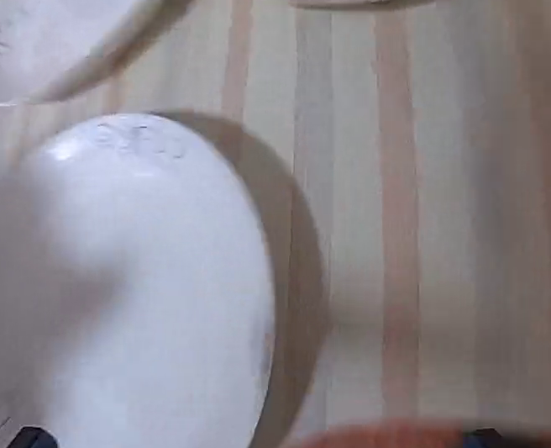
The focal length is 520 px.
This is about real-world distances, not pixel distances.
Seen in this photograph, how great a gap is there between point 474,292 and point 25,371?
0.237m

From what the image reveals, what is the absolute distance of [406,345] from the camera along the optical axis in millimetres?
186

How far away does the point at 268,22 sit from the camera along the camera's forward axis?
0.260 m

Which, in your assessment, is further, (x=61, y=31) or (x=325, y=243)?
(x=61, y=31)

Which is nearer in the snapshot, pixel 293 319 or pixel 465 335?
pixel 465 335

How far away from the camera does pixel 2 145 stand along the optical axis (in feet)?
1.092

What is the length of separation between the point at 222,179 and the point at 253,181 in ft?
0.066

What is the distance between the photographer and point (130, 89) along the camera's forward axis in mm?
288

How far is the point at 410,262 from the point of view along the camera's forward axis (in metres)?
0.194

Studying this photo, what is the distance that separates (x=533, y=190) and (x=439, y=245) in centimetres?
4.4

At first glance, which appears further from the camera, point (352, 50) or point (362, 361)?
point (352, 50)

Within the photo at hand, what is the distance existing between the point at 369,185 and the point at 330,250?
0.031m

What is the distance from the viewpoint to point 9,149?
32.7 cm

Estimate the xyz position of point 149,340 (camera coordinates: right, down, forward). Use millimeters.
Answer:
(-59, 54, 232)

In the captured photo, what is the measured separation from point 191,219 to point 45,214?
107 mm

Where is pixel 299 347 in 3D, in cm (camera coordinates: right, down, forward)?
(1.0, 4.9, 20.2)

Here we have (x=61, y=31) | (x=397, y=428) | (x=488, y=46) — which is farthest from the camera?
(x=61, y=31)

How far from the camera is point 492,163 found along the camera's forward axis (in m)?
0.192

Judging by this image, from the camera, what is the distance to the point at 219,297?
0.724 feet

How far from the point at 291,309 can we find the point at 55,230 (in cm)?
15.6

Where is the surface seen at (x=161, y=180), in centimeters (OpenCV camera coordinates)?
(-5.7, -2.2, 25.4)

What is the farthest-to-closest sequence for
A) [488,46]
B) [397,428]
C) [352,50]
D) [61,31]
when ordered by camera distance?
1. [61,31]
2. [352,50]
3. [488,46]
4. [397,428]

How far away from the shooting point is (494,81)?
0.201m
